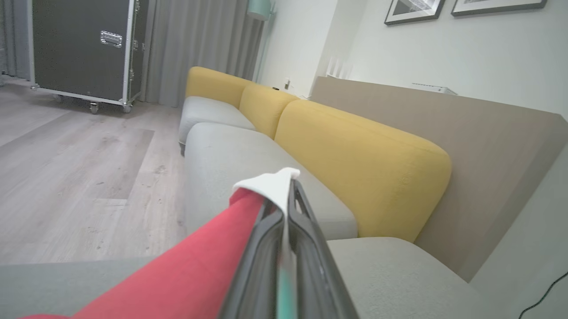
Q1. At what distance from the camera does the surface at (162, 138) appear?
A1. 192 centimeters

Q2. How far away from the viewer does the yellow backrest at (355, 151) sit?
A2. 94 centimeters

Q3. what is distance of the surface at (431, 189) to the camera
A3. 81 centimeters

